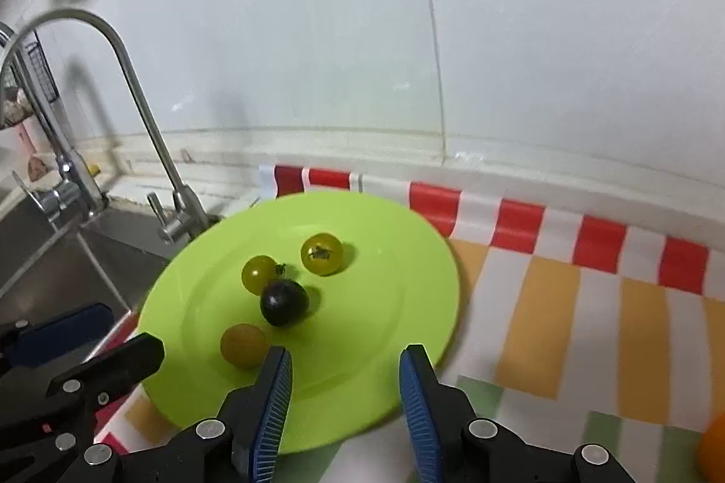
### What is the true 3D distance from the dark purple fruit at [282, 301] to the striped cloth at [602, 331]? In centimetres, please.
~19.9 cm.

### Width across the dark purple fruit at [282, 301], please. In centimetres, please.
~3.0 cm.

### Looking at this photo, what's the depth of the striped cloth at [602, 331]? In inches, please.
~7.7 in.

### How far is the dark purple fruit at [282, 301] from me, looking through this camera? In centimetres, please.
~22.9 cm.

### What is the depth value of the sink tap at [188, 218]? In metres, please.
~0.344 m.

